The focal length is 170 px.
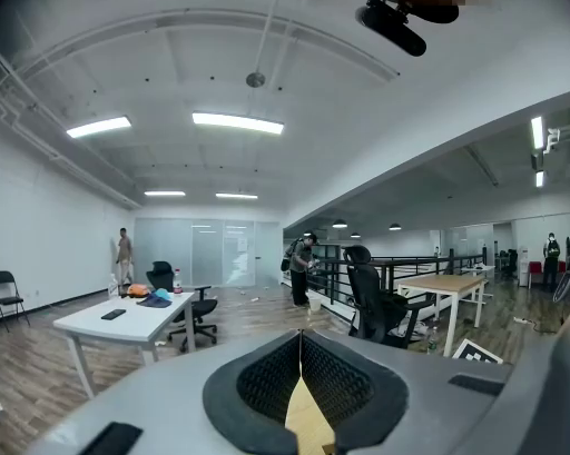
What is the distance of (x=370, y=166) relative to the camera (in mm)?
2209

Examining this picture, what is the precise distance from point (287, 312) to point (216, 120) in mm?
3325

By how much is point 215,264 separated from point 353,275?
16.274ft

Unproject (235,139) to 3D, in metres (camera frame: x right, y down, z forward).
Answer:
(-1.135, -2.012, 3.631)

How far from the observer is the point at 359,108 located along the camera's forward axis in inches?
94.49

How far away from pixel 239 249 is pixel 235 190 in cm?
207.1

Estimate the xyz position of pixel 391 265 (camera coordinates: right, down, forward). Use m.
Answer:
(1.414, 0.482, 1.942)

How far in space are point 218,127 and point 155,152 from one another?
2070mm

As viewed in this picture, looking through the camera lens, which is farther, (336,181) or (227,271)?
(227,271)

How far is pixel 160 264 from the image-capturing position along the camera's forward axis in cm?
196.2

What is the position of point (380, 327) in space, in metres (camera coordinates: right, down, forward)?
(0.673, 0.704, 0.952)

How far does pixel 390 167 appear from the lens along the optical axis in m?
1.847

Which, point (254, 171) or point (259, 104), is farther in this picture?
point (254, 171)

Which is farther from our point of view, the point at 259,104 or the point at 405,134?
the point at 259,104

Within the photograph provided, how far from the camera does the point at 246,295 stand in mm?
4274

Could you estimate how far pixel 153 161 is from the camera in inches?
162.02

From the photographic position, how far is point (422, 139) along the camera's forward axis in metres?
1.396

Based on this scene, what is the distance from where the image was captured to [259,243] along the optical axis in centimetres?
589.5

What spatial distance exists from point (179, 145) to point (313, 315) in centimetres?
480.8

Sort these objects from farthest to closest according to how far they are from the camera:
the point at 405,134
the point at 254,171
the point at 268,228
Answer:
the point at 268,228 → the point at 254,171 → the point at 405,134

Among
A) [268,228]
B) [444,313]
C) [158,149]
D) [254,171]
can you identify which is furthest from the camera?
[268,228]

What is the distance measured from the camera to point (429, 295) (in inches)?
102.02

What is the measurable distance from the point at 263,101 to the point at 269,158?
1.859m
